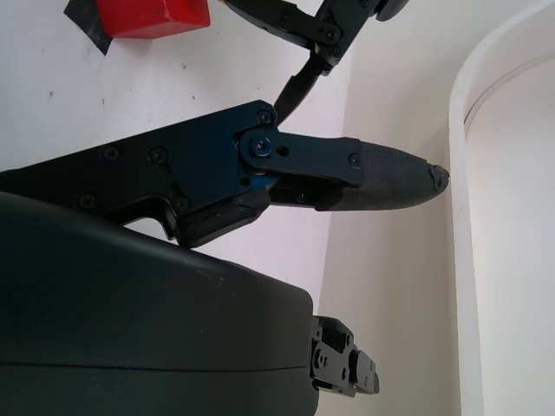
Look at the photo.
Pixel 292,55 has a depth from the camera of 52 centimetres.
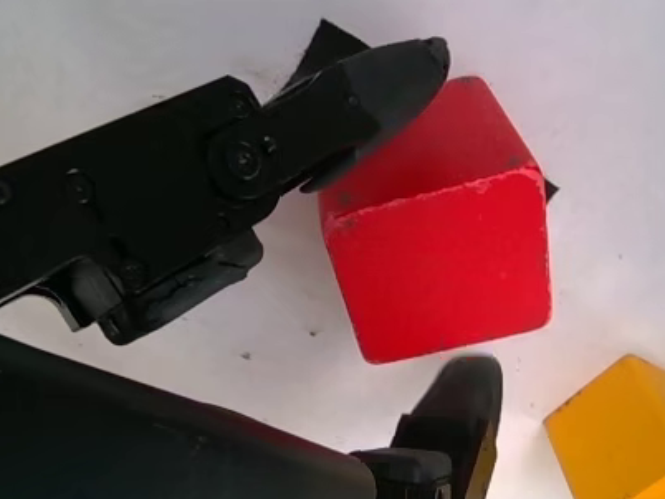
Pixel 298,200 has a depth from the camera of 19 centimetres.
